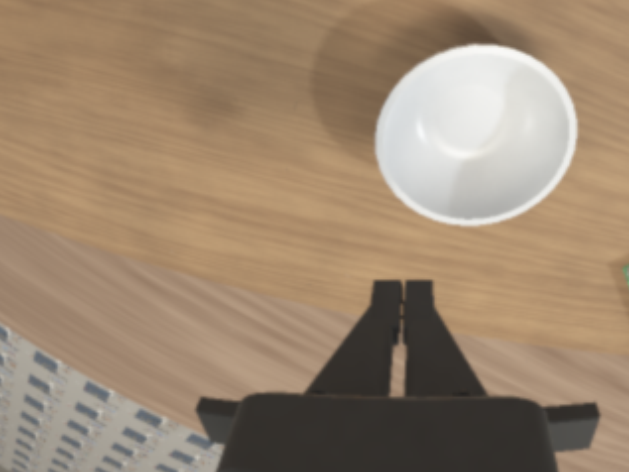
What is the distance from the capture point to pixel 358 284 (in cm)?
29.5

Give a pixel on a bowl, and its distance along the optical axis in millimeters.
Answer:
[475,133], 221 millimeters

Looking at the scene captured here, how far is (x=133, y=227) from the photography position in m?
0.291

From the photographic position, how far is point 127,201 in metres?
0.279

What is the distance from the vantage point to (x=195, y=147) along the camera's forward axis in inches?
9.88

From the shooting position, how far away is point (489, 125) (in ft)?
0.712

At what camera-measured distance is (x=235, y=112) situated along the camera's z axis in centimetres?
23.6

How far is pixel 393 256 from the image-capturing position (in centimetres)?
27.8

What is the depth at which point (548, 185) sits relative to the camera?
0.204 m
